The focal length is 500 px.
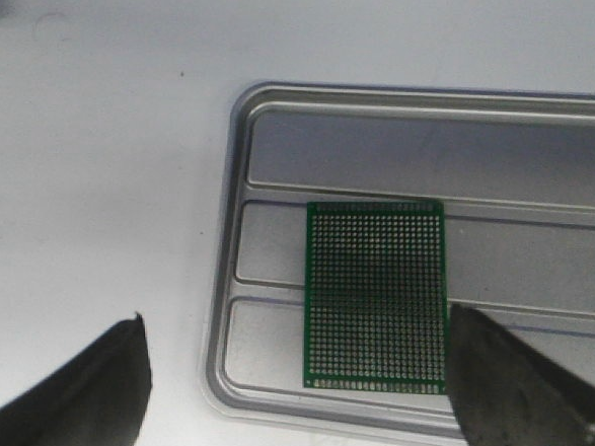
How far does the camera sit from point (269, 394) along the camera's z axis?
0.215 metres

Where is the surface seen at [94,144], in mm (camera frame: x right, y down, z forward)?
(-101, -39, 247)

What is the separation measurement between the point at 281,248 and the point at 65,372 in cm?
14.3

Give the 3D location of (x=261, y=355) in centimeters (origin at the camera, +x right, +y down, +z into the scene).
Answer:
(-1.6, 5.8, 21.9)

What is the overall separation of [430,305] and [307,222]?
6.4cm

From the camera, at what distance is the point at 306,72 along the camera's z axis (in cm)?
24.3

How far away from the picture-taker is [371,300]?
21.8cm

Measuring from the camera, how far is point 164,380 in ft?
0.732

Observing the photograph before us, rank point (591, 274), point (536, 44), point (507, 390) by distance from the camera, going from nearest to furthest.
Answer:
1. point (507, 390)
2. point (591, 274)
3. point (536, 44)

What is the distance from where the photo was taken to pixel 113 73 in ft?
0.832

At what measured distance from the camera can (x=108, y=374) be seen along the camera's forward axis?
93 mm

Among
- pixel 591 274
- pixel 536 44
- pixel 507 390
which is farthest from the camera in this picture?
pixel 536 44

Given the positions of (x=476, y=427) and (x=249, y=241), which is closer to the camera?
(x=476, y=427)

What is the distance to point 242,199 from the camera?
0.232 m

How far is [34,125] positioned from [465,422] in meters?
0.240

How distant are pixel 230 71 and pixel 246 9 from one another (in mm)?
34

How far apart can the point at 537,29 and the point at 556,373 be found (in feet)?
0.663

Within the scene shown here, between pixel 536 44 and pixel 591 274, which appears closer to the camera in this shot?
pixel 591 274

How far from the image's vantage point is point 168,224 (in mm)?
236

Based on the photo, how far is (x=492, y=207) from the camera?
22.1cm

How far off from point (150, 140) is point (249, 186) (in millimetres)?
57

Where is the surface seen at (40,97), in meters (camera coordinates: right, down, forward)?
(-0.132, -0.064, 0.255)

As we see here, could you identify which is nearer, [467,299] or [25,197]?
[467,299]
